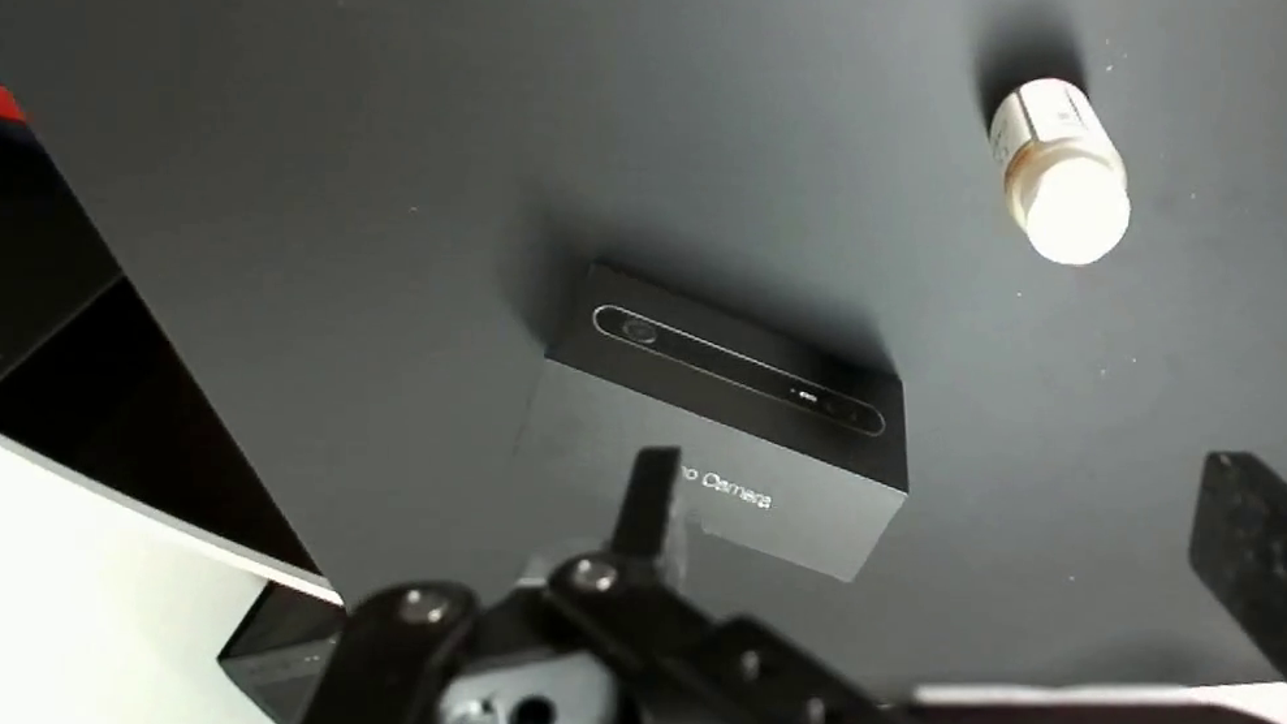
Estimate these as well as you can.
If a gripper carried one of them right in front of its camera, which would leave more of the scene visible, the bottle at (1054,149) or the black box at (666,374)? the bottle
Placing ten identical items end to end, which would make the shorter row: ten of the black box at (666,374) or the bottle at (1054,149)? the bottle
